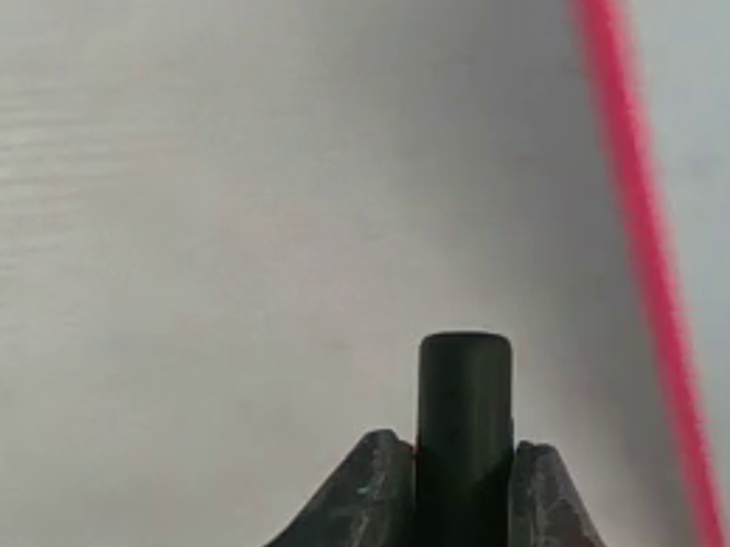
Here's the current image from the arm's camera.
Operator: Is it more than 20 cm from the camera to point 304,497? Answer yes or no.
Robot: Yes.
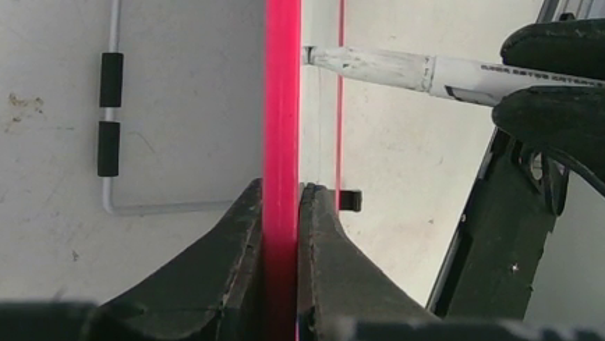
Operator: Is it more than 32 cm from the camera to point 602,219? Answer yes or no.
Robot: Yes.
